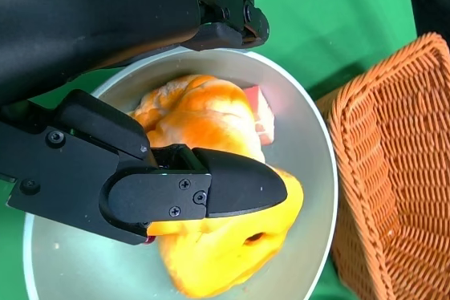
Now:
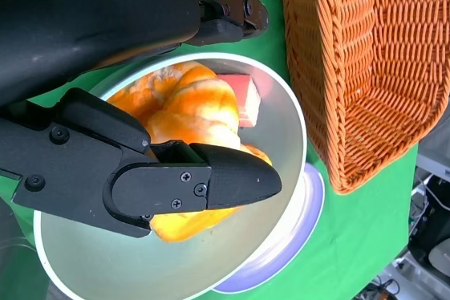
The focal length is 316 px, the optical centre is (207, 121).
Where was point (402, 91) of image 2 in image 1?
[433, 229]
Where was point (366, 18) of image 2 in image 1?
[380, 168]
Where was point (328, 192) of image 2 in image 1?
out of view
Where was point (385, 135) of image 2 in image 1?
[431, 280]
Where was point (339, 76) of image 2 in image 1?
[377, 248]
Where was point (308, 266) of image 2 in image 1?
out of view
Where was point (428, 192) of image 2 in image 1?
out of view
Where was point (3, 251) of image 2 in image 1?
out of view
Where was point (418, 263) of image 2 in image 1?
out of view
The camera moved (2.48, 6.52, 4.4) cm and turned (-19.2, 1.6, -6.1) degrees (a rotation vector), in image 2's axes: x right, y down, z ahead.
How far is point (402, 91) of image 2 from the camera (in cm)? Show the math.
Match in image 1: (433, 229)
Lens distortion: too large to triangulate
Estimated depth ≈ 39.4 cm
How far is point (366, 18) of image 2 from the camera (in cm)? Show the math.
Match in image 1: (380, 168)
Lens distortion: small
Without the rotation = (380, 168) rotated by (19.2, -1.6, 6.1) degrees = (368, 79)
Parallax in y = 79 − 18 = 61 px
Pixels from centre = 79 − 121 = -42 px
Depth = (focal length × move down − pixels from centre × move ahead) ÷ parallax = (316 × 6.52 − (-42) × 4.4) ÷ 61 = (2060.32 − (-184.8)) ÷ 61 = 2245.12 ÷ 61 = 36.8 cm
